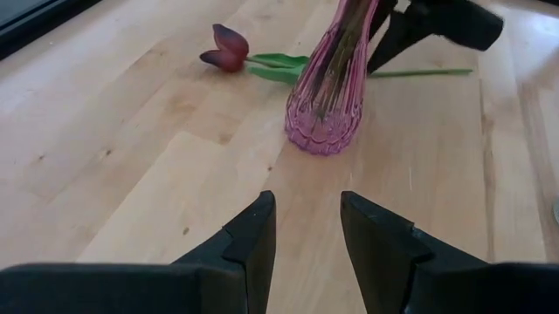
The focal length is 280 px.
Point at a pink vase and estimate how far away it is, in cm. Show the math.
Pixel: (325, 100)
Opposite edges: (303, 71), (364, 79)
Size in the image = √((364 - 303)² + (79 - 71)²) = 62 px
Actual size ≈ 4.8 cm
Distance from the camera = focal length · actual size / size in the image = 280 · 4.8 / 62 = 21.7 cm
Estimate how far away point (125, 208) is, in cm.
21.4
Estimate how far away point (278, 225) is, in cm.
21.8
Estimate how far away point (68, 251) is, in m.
0.193
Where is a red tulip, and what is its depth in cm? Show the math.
Pixel: (228, 57)
Opposite edges: (219, 67), (234, 30)
Size in the image = √((234 - 219)² + (67 - 30)²) = 40 px
Actual size ≈ 4.2 cm
Distance from the camera = focal length · actual size / size in the image = 280 · 4.2 / 40 = 29.4 cm
